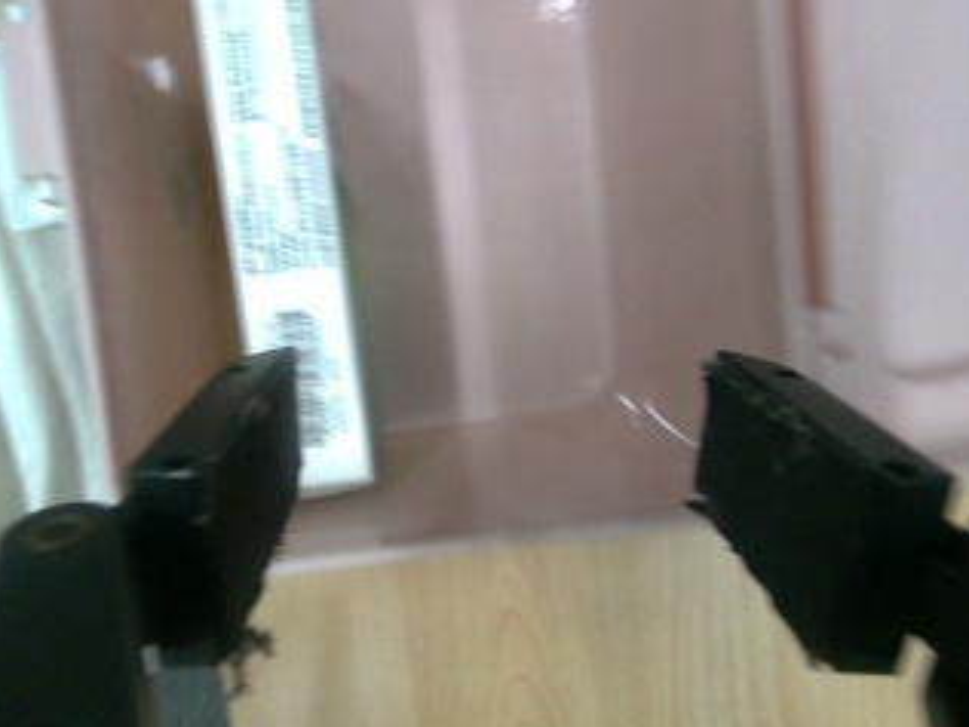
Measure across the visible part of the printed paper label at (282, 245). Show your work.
Actual span ≈ 2.9 cm
Edge pixels: (231, 253), (341, 237)
Span in the image = √((341 − 231)² + (253 − 237)²) = 111 px
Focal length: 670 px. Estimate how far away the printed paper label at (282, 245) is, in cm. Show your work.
Depth = focal length × actual span / span in the image = 670 × 2.9 / 111 = 17.5 cm
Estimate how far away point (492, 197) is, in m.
0.266
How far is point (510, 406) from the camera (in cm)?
27.5
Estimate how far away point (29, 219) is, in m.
0.275
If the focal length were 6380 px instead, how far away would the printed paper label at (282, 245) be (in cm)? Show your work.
Depth = focal length × actual span / span in the image = 6380 × 2.9 / 111 = 166.7 cm
